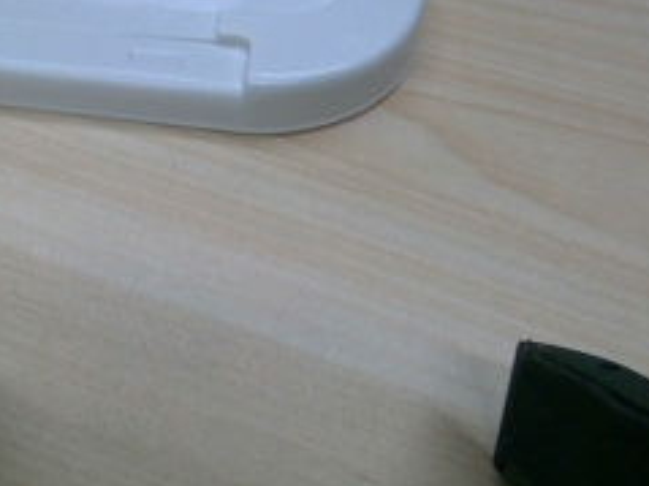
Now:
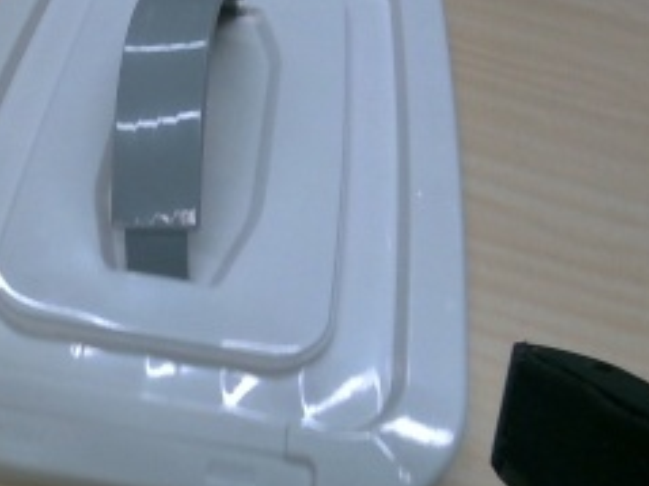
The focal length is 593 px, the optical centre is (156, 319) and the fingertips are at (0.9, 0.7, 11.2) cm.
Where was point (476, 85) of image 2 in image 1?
out of view
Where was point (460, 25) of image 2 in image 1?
out of view
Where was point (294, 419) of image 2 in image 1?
[229, 4]
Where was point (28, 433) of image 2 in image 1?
out of view
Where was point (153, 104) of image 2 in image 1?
out of view
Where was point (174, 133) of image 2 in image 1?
out of view
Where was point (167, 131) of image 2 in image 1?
out of view
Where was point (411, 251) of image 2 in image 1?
out of view
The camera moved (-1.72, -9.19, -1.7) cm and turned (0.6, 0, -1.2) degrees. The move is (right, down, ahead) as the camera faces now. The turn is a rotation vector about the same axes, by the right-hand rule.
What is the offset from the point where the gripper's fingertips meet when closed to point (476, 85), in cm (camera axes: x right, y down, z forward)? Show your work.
Same point in image 1: out of view, so can't triangulate
Estimated depth ≈ 22.0 cm
Right of the camera ≈ 12.0 cm
Down from the camera ≈ -8.8 cm
Offset = (right, down, depth) - fingertips = (12.0, -8.8, 22.0) - (0.9, 0.7, 11.2) = (11.1, -9.5, 10.8) cm
Would the fingertips close on that exact spot? no
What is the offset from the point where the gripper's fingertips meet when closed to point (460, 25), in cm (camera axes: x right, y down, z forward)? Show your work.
Same point in image 1: out of view, so can't triangulate
Estimated depth ≈ 23.6 cm
Right of the camera ≈ 12.2 cm
Down from the camera ≈ -11.9 cm
Offset = (right, down, depth) - fingertips = (12.2, -11.9, 23.6) - (0.9, 0.7, 11.2) = (11.3, -12.6, 12.4) cm
Would the fingertips close on that exact spot? no
